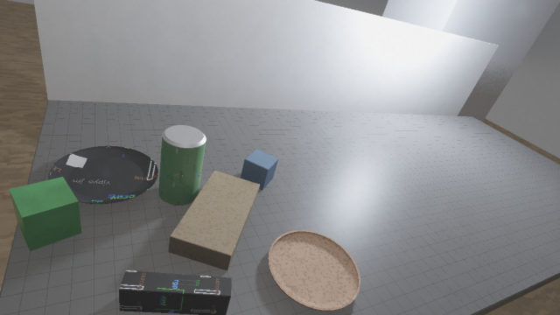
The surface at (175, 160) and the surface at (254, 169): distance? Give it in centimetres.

17.0

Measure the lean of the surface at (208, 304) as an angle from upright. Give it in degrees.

0

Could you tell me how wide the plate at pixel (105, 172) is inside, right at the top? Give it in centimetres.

16.0

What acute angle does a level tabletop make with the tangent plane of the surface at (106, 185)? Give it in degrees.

0

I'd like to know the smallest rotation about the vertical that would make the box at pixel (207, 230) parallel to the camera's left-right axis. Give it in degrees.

80

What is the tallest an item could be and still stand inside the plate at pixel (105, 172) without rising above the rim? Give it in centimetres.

1.0

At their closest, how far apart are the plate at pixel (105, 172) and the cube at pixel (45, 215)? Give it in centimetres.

0.6

